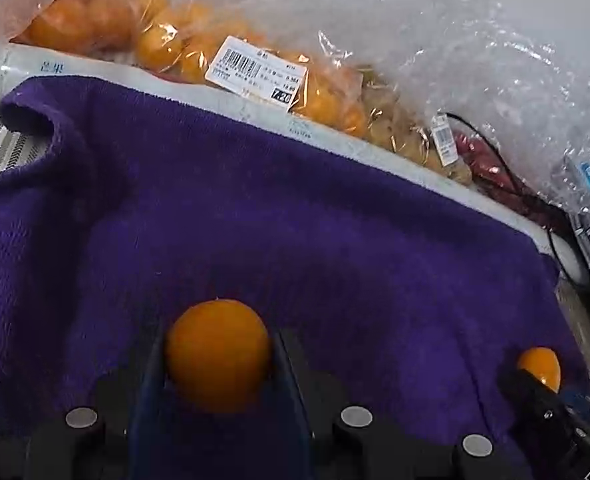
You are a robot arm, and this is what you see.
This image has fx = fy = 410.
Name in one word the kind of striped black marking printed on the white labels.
barcode
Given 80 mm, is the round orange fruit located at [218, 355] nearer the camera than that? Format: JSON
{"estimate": false}
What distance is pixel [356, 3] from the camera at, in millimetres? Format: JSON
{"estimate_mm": 283}
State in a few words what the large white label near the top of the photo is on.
a clear plastic bag
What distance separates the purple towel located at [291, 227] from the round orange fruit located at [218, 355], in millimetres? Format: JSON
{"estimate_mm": 108}
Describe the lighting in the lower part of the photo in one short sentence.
The lower part of the photo is dim and shadowy.
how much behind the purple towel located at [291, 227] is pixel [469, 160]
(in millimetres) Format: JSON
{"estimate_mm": 172}
